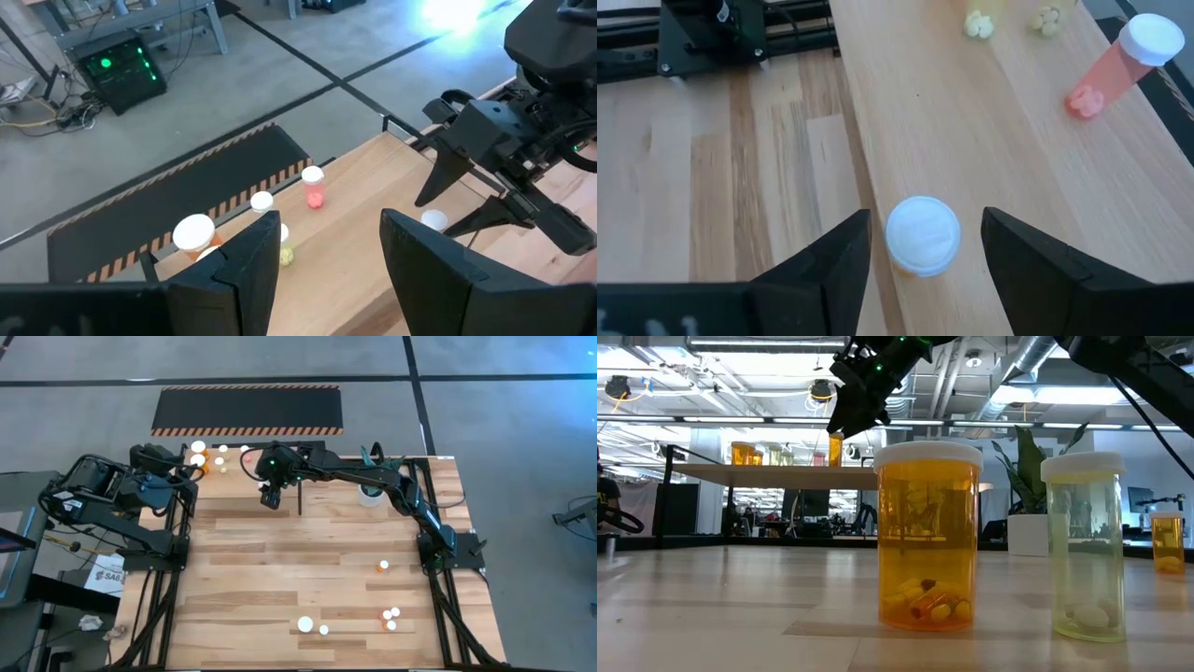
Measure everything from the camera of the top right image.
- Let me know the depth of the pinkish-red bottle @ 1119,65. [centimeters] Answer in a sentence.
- The pinkish-red bottle @ 1119,65 lies at roughly 15.6 centimeters from the camera.
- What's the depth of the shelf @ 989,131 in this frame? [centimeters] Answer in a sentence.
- The shelf @ 989,131 is at a depth of 19.2 centimeters.
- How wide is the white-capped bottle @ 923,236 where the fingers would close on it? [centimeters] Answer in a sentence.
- The real width of the white-capped bottle @ 923,236 is roughly 2.6 centimeters.
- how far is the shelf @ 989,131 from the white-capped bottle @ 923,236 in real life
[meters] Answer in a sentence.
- In the real scene, the white-capped bottle @ 923,236 and the shelf @ 989,131 are separated by 0.111 meters, point to point.
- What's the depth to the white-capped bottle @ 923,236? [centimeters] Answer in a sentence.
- Looking through the camera, the white-capped bottle @ 923,236 is about 10.5 centimeters away.
